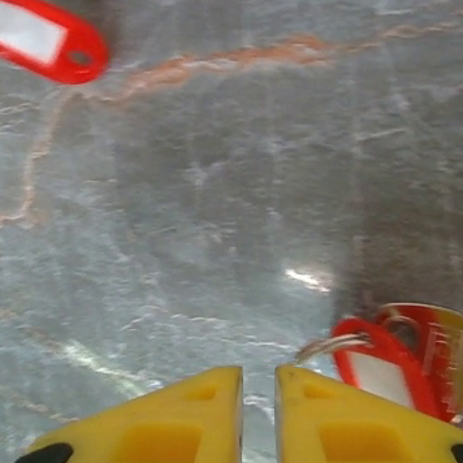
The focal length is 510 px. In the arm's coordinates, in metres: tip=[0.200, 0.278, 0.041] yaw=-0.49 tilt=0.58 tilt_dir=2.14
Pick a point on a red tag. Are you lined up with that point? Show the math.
Red tag: at (399, 364)
Where the gripper would land: (315, 335)
Offset right in the picture ≈ 0.021 m
Offset up in the picture ≈ 0.001 m
Picture right, in the arm's axes = (cos(yaw), sin(yaw)) = (cos(-0.49), sin(-0.49)) = (0.882, -0.471)
Picture up, in the arm's axes = (-sin(yaw), cos(yaw)) = (0.471, 0.882)
Move = offset right × picture right + offset up × picture up = 0.021 × (0.882, -0.471) + 0.001 × (0.471, 0.882) = (0.019, -0.009) m
Target = tip + move = (0.200, 0.278) + (0.019, -0.009) = (0.219, 0.269) m
Distance to move = √(0.019² + (-0.009)²) = 0.021 m
Lined up (within 0.02 m)? 0.021 ≥ 0.02, so no
